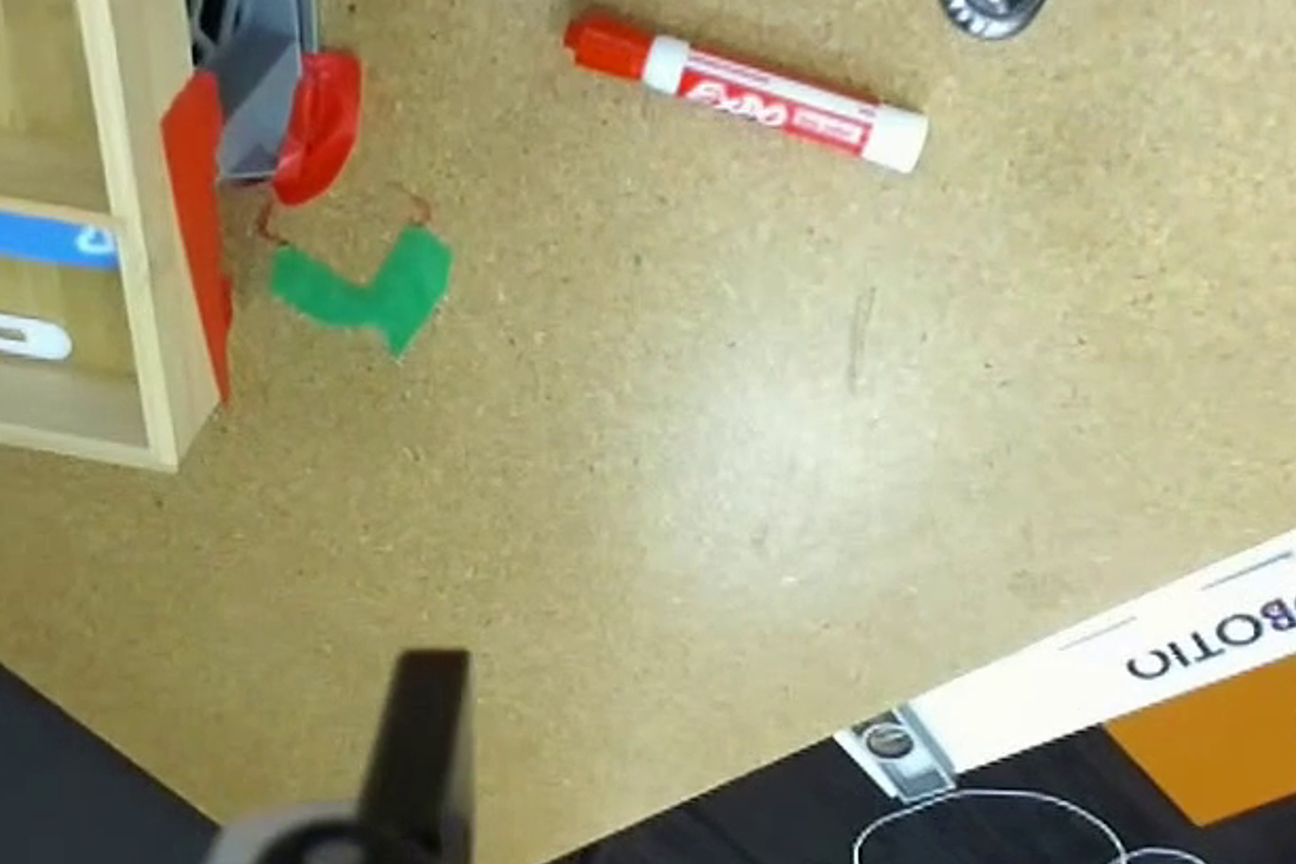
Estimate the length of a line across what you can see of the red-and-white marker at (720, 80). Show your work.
True size ~ 12.4 cm
Edge pixels: (568, 30), (921, 146)
Size in pixels = sqrt((921 - 568)**2 + (146 - 30)**2) = 372 px
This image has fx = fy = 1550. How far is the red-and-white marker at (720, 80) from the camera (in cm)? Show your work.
Distance = focal length * true size / size in pixels = 1550 * 12.4 / 372 = 51.7 cm
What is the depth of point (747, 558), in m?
0.689
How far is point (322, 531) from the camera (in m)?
0.729
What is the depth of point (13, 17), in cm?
42.1
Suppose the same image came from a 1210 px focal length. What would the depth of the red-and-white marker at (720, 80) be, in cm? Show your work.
Distance = focal length * true size / size in pixels = 1210 * 12.4 / 372 = 40.3 cm
